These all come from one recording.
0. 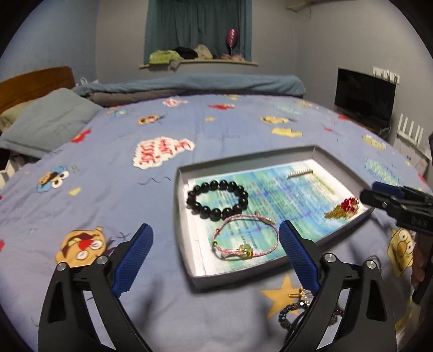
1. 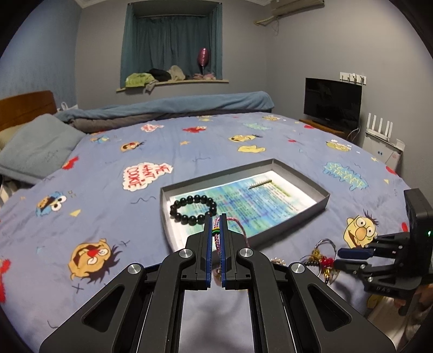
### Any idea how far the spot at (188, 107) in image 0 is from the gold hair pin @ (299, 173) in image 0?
61.6 cm

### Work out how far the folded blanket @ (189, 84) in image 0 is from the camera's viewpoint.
99.3 cm

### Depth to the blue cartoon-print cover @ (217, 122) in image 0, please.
55.1 cm

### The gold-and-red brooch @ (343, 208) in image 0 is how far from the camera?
20.1 cm

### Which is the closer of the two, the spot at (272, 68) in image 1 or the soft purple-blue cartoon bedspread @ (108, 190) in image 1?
the soft purple-blue cartoon bedspread @ (108, 190) in image 1

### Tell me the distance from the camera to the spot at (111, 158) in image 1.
54.9 cm

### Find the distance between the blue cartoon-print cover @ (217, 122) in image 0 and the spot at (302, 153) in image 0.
32.8 cm

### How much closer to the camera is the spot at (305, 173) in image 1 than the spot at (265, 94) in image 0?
66.4 cm

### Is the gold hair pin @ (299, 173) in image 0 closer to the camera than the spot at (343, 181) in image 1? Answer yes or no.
yes

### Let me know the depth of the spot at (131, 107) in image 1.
103.5 cm

